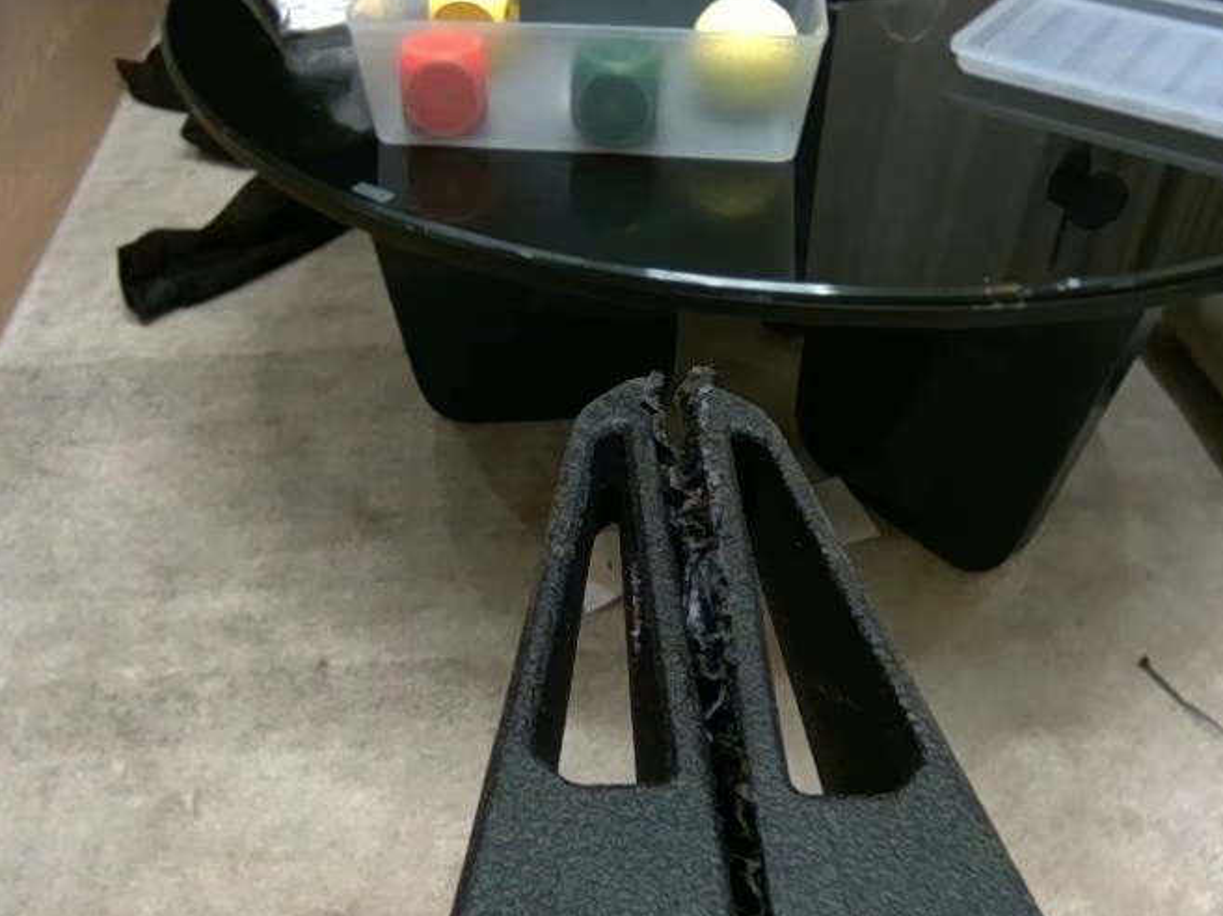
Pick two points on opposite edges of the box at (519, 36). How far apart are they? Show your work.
Physical size ≈ 24.8 cm
Opposite edges: (352, 30), (821, 48)
Size in the image = √((821 − 352)² + (48 − 30)²) = 469 px
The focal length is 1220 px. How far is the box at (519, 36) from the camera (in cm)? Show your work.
Depth = focal length × physical size ÷ size in the image = 1220 × 24.8 ÷ 469 = 64.5 cm
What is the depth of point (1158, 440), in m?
1.123
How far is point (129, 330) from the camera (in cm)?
129.0
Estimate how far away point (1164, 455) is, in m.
1.110
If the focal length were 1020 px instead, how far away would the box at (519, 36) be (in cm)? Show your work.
Depth = focal length × physical size ÷ size in the image = 1020 × 24.8 ÷ 469 = 53.9 cm
